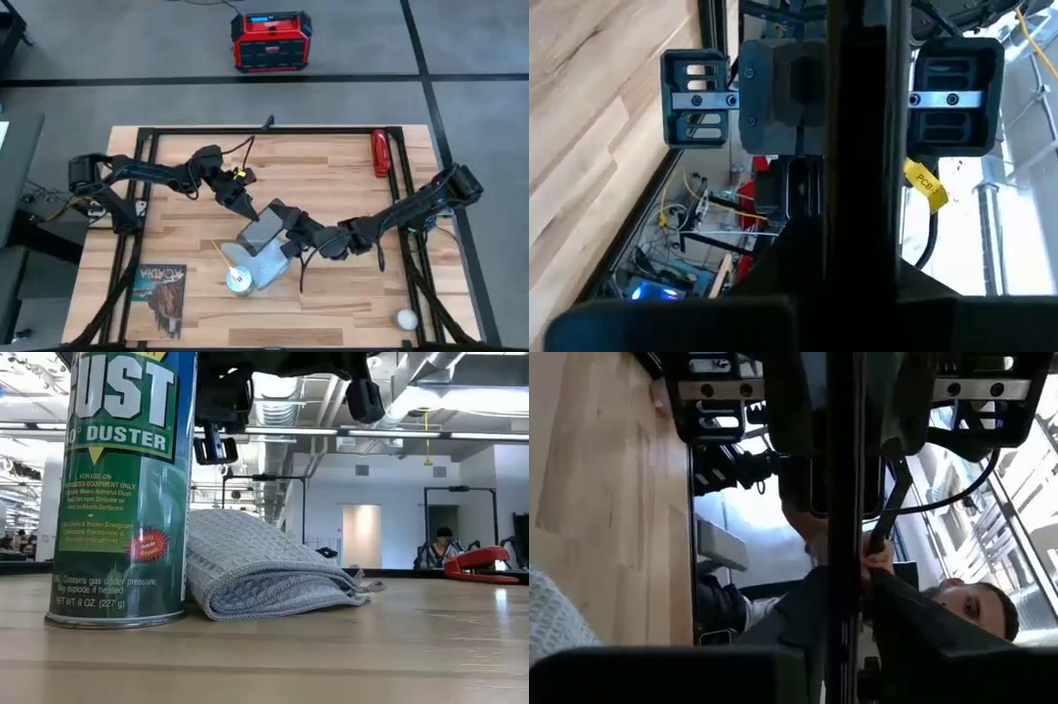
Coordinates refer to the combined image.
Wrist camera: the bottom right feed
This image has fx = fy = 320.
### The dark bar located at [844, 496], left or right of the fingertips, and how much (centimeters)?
left: 0.4

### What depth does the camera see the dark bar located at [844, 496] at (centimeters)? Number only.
8.4

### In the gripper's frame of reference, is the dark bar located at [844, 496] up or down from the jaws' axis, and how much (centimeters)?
up: 3.5

